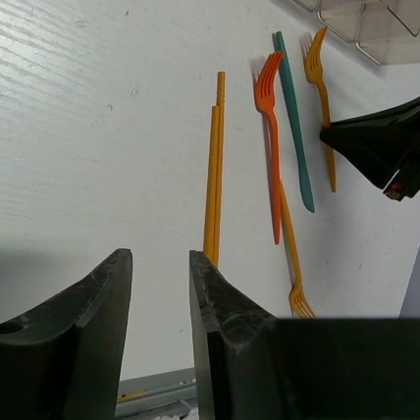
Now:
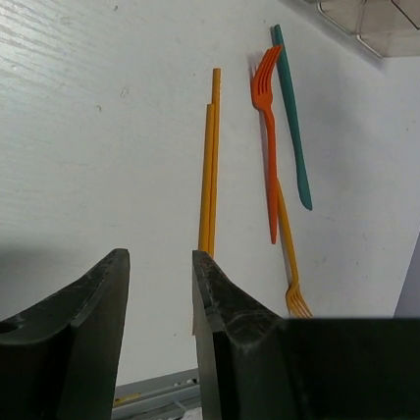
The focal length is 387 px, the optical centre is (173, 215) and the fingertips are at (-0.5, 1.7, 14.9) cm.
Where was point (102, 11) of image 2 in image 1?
[114, 16]
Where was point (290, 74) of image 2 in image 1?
[292, 78]
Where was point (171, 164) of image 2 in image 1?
[177, 163]
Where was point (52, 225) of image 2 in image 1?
[63, 219]
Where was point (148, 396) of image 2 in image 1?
[154, 394]
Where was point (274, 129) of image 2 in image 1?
[276, 131]
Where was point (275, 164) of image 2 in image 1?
[277, 165]
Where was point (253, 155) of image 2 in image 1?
[256, 157]
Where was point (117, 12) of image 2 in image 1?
[128, 17]
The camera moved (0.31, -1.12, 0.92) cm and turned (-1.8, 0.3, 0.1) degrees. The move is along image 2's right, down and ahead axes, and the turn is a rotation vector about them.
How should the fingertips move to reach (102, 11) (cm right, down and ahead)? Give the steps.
Same point in image 1: (114, 16)
Lens distortion: small
Corrected for the turn = (114, 16) rotated by (1.8, -0.3, -0.1) degrees = (111, 0)
Disparity in y = 0 − 11 = -11 px
Pixels from centre = 0 − 215 = -215 px
Depth = (focal length × move down − pixels from centre × move ahead) ÷ disparity = (387 × (-1.12) − (-215) × 0.92) ÷ (-11) = (-433.44 − (-197.8)) ÷ (-11) = -235.64 ÷ (-11) = 21.4 cm
Right of the camera = (x − centre x) × depth ÷ focal length = (102 − 173) × 21.4 ÷ 387 = -3.9 cm
Down from the camera = (y − centre y) × depth ÷ focal length = (11 − 215) × 21.4 ÷ 387 = -11.3 cm
From the fingertips = (right, down, depth) − fingertips = (-3.9, -11.3, 21.4) − (-0.5, 1.7, 14.9) = (-3.4, -13.0, 6.5) cm
Between the fingers? no
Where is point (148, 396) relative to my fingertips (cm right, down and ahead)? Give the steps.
Same point in image 1: (154, 394)
Lens distortion: small, but there's too little parallax to triangulate reliably
Depth by eye ≈ 31.6 cm
Right of the camera = (x − centre x) × depth ÷ focal length = (148 − 173) × 31.6 ÷ 387 = -2.0 cm
Down from the camera = (y − centre y) × depth ÷ focal length = (396 − 215) × 31.6 ÷ 387 = 14.8 cm
From the fingertips = (right, down, depth) − fingertips = (-2.0, 14.8, 31.6) − (-0.5, 1.7, 14.9) = (-1.5, 13.1, 16.7) cm
Between the fingers? no
